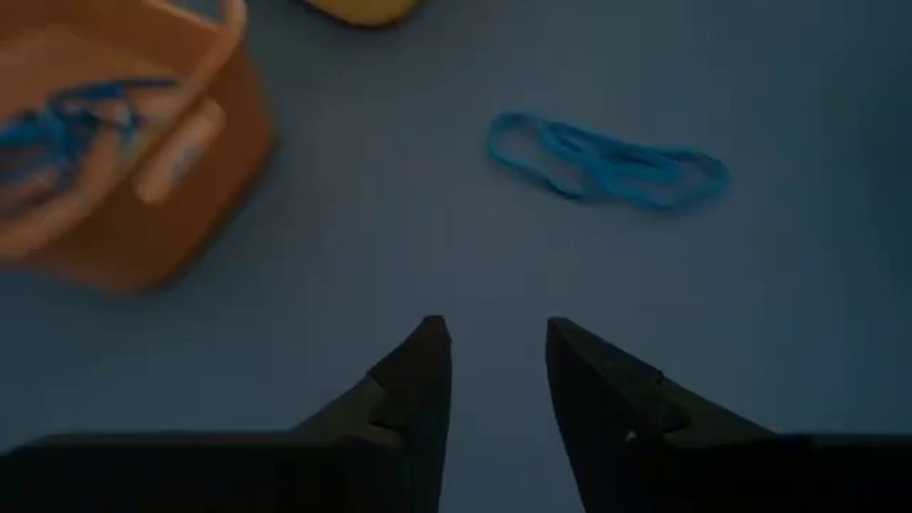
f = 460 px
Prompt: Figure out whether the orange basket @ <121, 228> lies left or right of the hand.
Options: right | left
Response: left

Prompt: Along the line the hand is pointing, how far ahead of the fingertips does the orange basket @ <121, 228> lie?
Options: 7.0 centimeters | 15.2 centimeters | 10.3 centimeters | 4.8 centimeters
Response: 7.0 centimeters

